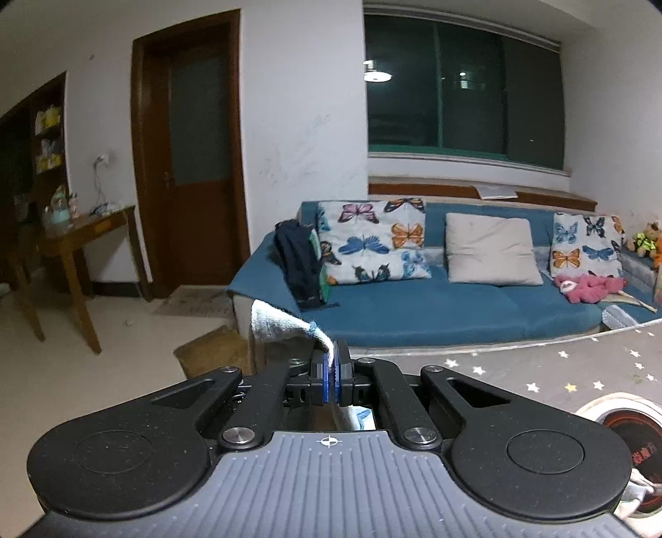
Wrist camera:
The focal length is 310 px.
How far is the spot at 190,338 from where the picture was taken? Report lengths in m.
1.736 m.
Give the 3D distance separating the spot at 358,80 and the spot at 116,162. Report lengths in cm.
About 182.0 cm.
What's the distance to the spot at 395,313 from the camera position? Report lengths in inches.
Depth: 51.8 in.
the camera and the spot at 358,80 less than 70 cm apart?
no
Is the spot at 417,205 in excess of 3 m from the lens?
no
